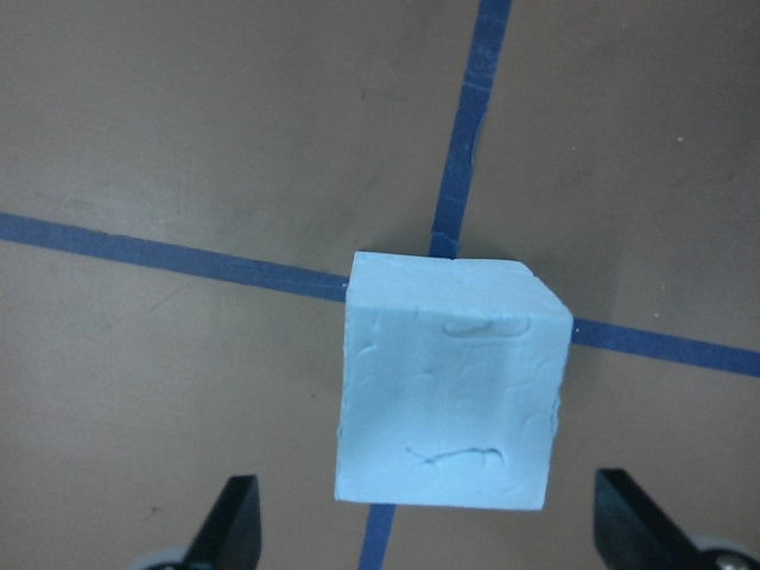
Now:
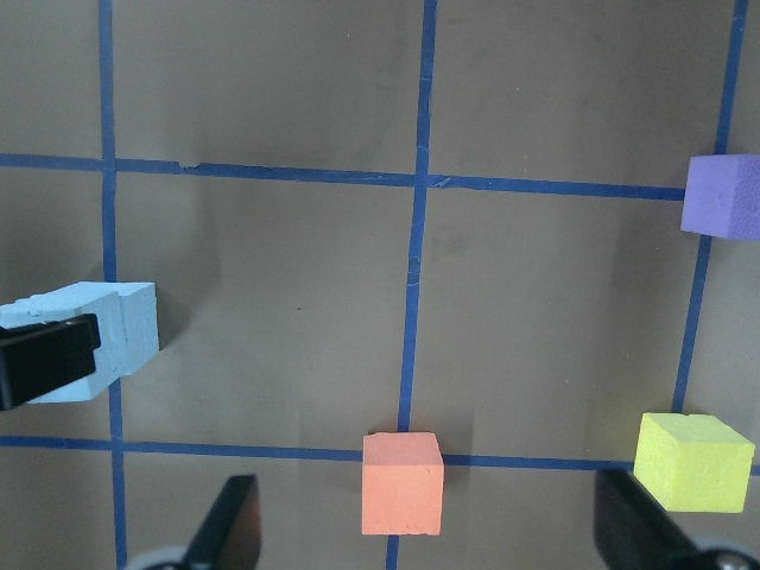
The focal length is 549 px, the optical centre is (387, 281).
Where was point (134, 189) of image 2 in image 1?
out of view
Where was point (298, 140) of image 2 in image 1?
[171, 186]
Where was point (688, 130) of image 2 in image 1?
out of view
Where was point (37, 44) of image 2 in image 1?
out of view
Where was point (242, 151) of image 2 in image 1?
[46, 192]
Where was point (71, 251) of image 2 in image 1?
out of view
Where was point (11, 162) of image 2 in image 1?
out of view
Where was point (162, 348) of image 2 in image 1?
out of view
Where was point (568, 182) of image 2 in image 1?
[739, 349]
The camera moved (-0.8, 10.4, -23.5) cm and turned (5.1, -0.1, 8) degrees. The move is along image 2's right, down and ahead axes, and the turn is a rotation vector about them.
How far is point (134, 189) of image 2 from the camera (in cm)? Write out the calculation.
Same point in image 1: out of view, so can't triangulate
Depth by eye ≈ 43.0 cm
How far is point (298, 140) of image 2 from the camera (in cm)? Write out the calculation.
Same point in image 1: (171, 186)
Lens distortion: small
Without the rotation = (171, 186) rotated by (-5.1, 0.1, -8) degrees = (166, 266)
Shift in x = 166 − 298 = -132 px
Pixels from centre = 166 − 387 = -221 px
Depth = (focal length × move right − pixels from centre × move ahead) ÷ shift = (549 × (-0.8) − (-221) × (-23.5)) ÷ (-132) = (-439.2 − 5193.5) ÷ (-132) = -5632.7 ÷ (-132) = 42.7 cm
